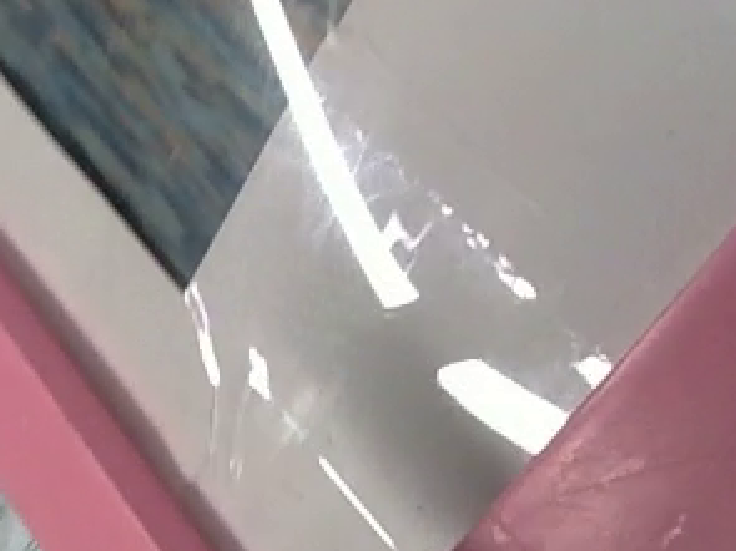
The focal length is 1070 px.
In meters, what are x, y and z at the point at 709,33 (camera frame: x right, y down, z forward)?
(0.032, -0.023, 0.100)

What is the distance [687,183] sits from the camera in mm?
103

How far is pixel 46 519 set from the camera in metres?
0.152

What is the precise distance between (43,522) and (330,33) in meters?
0.080

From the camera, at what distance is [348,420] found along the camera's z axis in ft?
0.431

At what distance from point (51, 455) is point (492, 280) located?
0.232ft

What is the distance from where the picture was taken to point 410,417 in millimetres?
126

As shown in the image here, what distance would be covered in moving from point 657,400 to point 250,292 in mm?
62

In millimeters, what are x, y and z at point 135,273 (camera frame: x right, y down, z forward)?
(-33, -1, 151)

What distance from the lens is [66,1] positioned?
6.05 inches

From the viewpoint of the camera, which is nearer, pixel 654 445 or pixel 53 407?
pixel 654 445

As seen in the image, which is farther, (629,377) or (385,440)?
(385,440)

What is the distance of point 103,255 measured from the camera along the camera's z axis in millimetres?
154

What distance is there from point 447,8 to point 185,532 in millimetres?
78

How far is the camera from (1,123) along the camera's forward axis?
165 mm

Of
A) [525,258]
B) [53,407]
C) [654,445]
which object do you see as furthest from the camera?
[53,407]

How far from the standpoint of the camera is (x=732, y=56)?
99 millimetres

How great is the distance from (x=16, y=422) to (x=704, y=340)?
0.103 m

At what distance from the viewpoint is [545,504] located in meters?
0.100

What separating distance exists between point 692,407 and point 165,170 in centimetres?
8.1

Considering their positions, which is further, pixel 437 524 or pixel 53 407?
pixel 53 407

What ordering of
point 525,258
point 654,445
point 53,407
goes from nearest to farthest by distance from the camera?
point 654,445 → point 525,258 → point 53,407

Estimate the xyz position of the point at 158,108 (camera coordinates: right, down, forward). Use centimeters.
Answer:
(-2.9, -2.3, 14.5)
